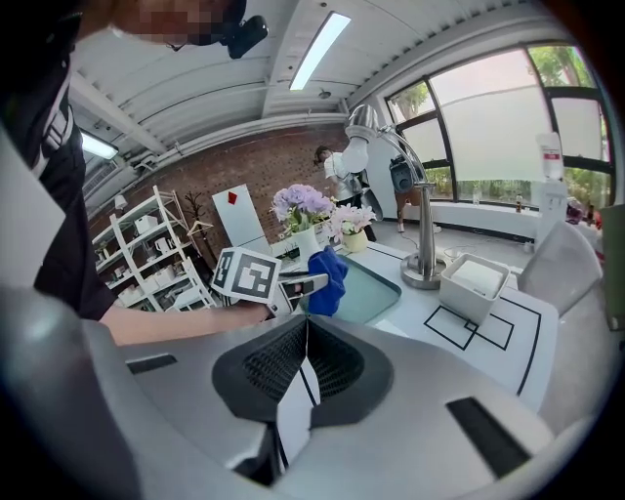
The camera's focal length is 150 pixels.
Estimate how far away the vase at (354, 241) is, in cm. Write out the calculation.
Physical size ≈ 10.1 cm
Edge pixels: (344, 244), (367, 239)
Apparent size = √((367 - 344)² + (244 - 239)²) = 24 px
Distance = focal length × physical size / apparent size = 150 × 10.1 / 24 = 63.1 cm
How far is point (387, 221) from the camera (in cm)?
319.9
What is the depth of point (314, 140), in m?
2.816
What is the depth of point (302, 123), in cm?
250.4
